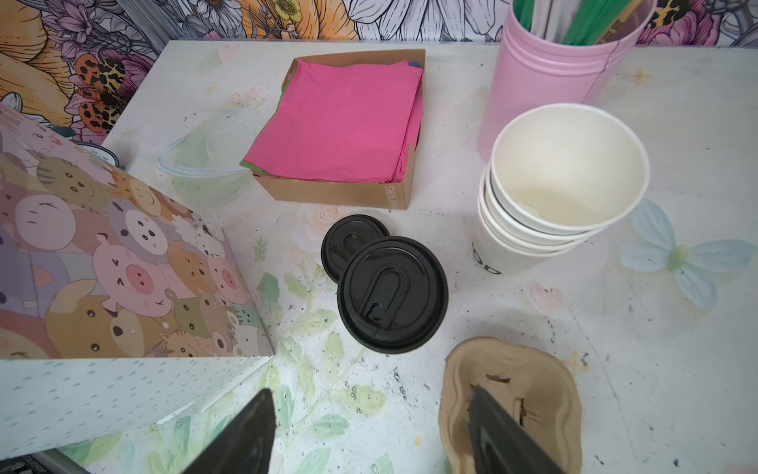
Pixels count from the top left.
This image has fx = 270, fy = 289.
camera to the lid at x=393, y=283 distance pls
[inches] Maybe 8.0 in.
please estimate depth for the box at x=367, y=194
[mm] 345 mm, roughly.
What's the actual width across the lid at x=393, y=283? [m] Close to 0.082 m.
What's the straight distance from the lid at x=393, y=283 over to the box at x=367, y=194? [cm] ~17.0 cm
